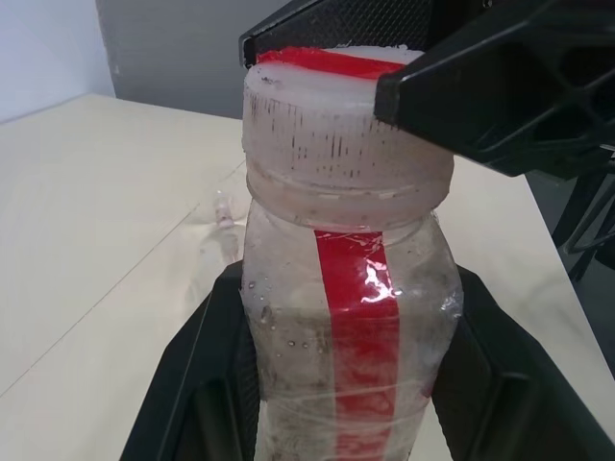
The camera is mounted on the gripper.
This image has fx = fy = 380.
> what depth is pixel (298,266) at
Pixel (298,266) appears at a camera distance of 6.4 cm.
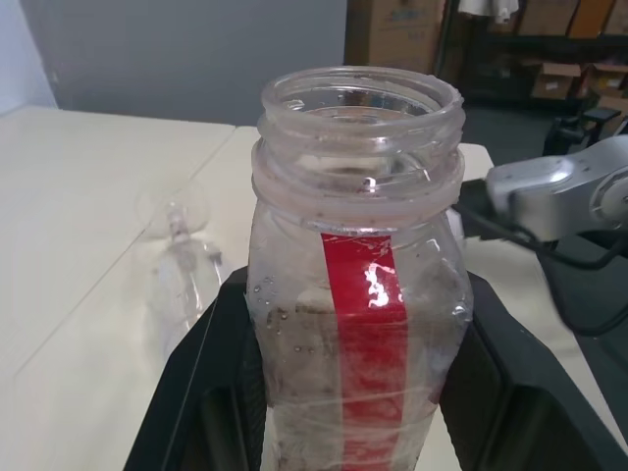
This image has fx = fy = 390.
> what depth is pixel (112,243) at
Pixel (112,243) appears at a camera distance of 38.2 cm.
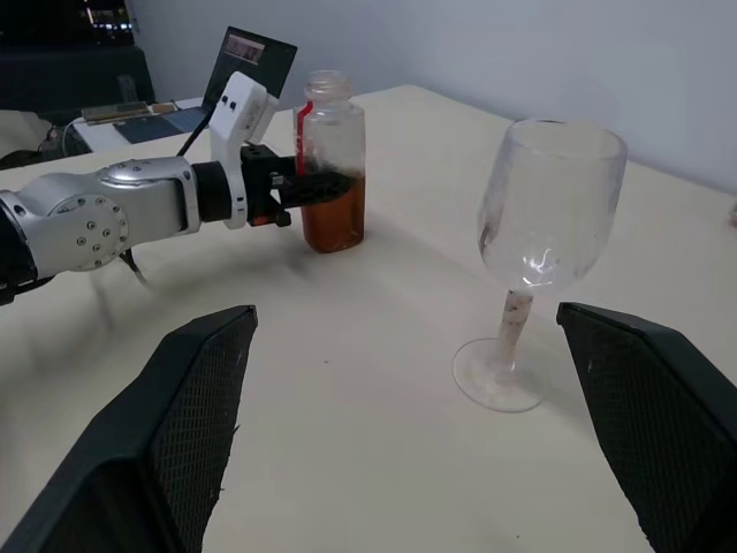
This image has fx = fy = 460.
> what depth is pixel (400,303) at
Pixel (400,303) appears at a camera distance of 39.4 cm.
